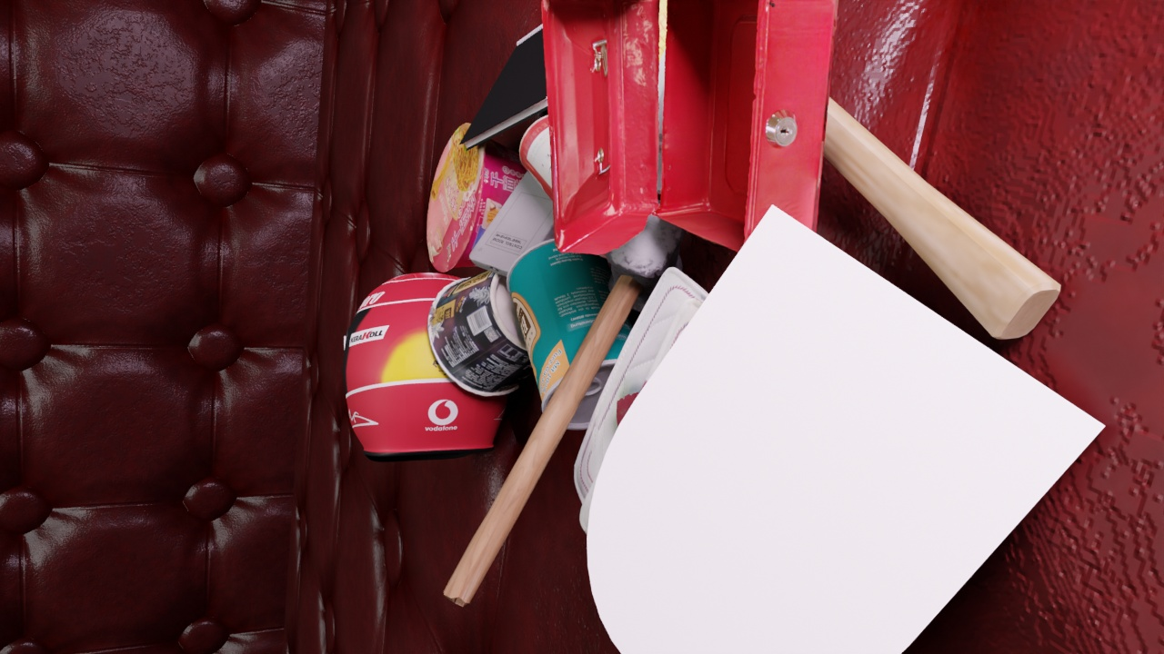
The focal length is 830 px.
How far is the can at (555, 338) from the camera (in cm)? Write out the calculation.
Edge pixels: (535, 246), (586, 428)
Physical span parallel to the image plane: about 17.0 cm
Span in pixels = sqrt((586 - 535)^2 + (428 - 246)^2) = 189 px
Distance from the camera = focal length * physical span / span in pixels = 830 * 17.0 / 189 = 74.7 cm
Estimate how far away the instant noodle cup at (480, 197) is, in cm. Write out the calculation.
Edge pixels: (506, 149), (436, 271)
Physical span parallel to the image plane: about 16.9 cm
Span in pixels = sqrt((506 - 436)^2 + (271 - 149)^2) = 141 px
Distance from the camera = focal length * physical span / span in pixels = 830 * 16.9 / 141 = 99.5 cm
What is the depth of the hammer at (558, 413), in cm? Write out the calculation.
Edge pixels: (666, 221), (445, 590)
Physical span parallel to the image plane: about 32.1 cm
Span in pixels = sqrt((666 - 445)^2 + (590 - 221)^2) = 430 px
Distance from the camera = focal length * physical span / span in pixels = 830 * 32.1 / 430 = 62.0 cm
